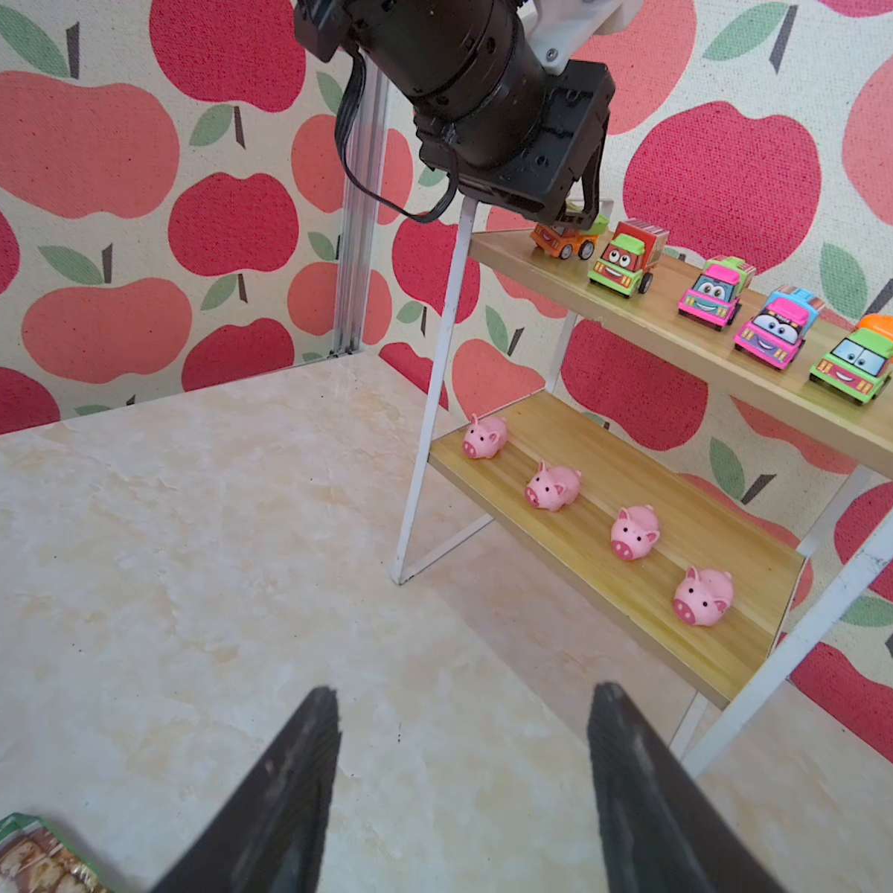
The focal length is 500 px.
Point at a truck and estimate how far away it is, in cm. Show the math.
Pixel: (622, 271)
Edge pixels: (614, 290), (644, 222)
Size in the image = sqrt((644 - 614)**2 + (290 - 222)**2) = 74 px
Physical size ~ 4.4 cm
Distance from the camera = focal length * physical size / size in the image = 500 * 4.4 / 74 = 29.7 cm
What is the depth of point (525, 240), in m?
0.372
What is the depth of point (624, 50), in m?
0.521
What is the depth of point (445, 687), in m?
0.448
